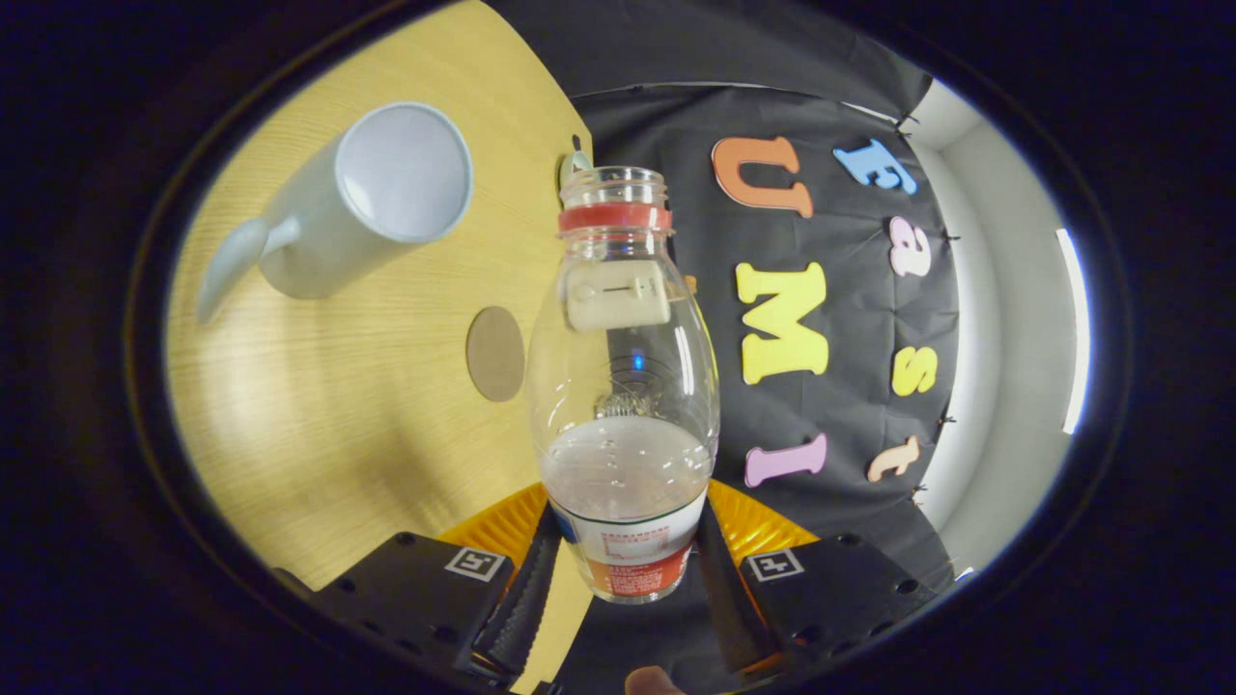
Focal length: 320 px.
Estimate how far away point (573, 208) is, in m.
0.084
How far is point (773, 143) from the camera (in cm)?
71.8
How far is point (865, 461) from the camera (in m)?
0.874
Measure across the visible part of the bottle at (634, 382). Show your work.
True size ≈ 5.9 cm
Edge pixels: (527, 397), (716, 372)
Size in pixels = sqrt((716 - 527)^2 + (397 - 372)^2) = 191 px
